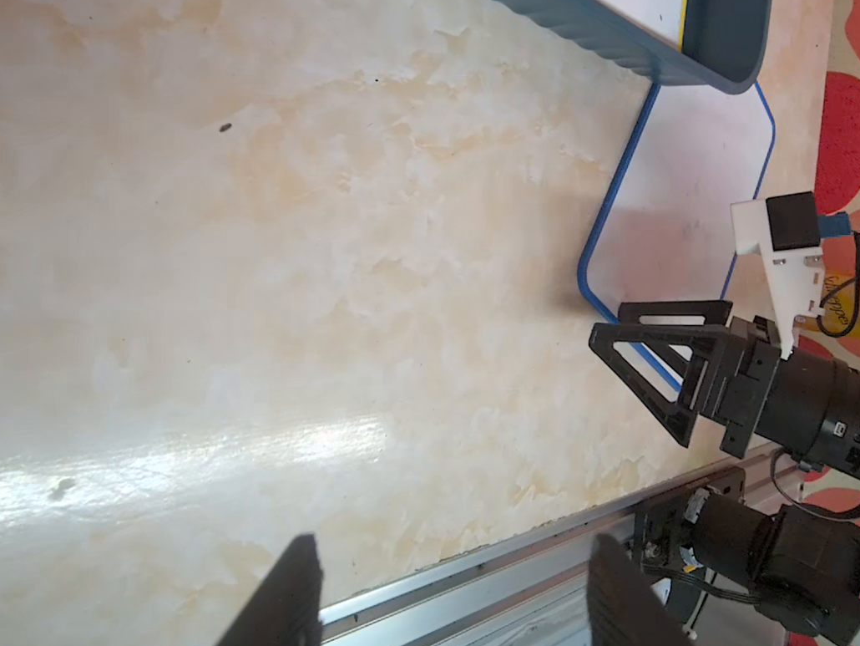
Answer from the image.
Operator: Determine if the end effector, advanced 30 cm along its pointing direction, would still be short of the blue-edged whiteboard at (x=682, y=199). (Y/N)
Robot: Y
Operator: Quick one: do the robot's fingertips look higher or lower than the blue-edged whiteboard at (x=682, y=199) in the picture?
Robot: lower
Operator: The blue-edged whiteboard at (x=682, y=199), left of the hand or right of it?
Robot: right
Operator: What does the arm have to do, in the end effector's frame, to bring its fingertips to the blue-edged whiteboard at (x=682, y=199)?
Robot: right: 19.4 cm; down: 10.2 cm; forward: 38.7 cm
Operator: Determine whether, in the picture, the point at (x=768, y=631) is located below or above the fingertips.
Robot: below
